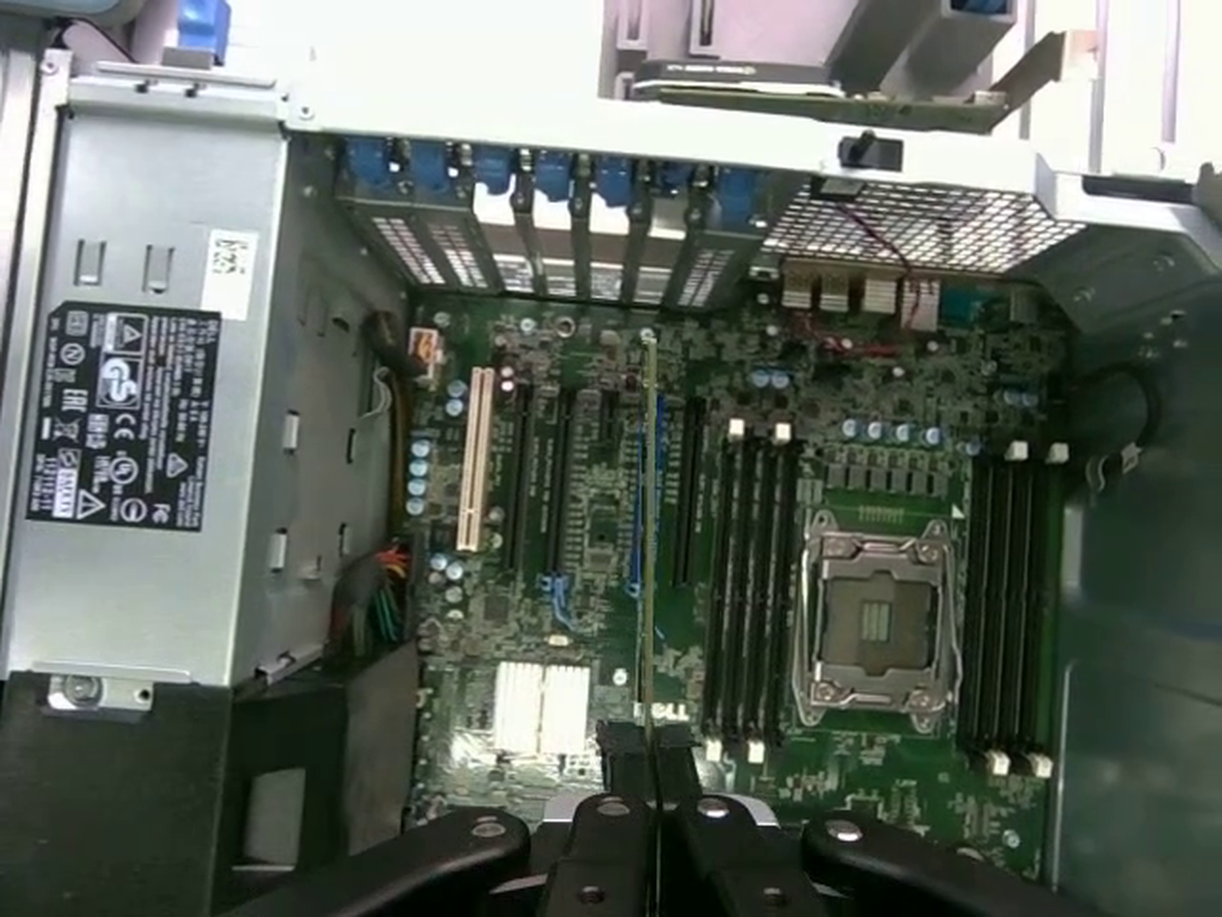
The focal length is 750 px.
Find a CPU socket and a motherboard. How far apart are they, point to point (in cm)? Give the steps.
CPU socket: pixel (875, 631), depth ≈ 35.8 cm
Motherboard: pixel (850, 453), depth ≈ 36.4 cm
Gap across the image ≈ 8.6 cm
Depth gap = 36.4 - 35.8 = 0.6 cm
Total distance = √(gap across the image² + depth gap²) = √(8.6² + 0.6²) = 8.6 cm
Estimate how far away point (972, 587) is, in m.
0.36
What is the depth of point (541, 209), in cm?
26.0
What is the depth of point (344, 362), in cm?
28.5
